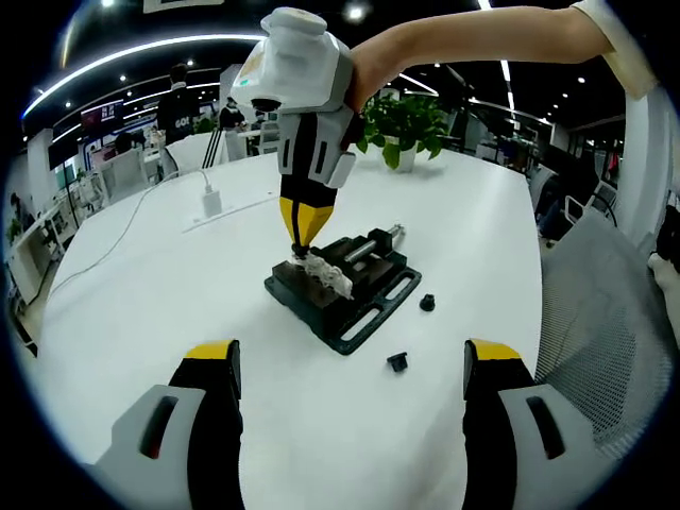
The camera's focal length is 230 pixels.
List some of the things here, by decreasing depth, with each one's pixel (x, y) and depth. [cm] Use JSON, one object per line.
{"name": "gray mesh chair", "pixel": [269, 141], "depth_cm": 290.1}
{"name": "green potted plant", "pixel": [205, 125], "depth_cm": 238.5}
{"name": "green potted plant", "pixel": [406, 126], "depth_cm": 66.4}
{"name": "white power adapter", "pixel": [211, 200], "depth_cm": 39.5}
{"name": "small black plastic part", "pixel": [427, 304], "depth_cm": 23.4}
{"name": "crumpled clear plastic", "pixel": [330, 276], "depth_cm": 20.6}
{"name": "small black plastic part", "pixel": [397, 362], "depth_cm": 17.0}

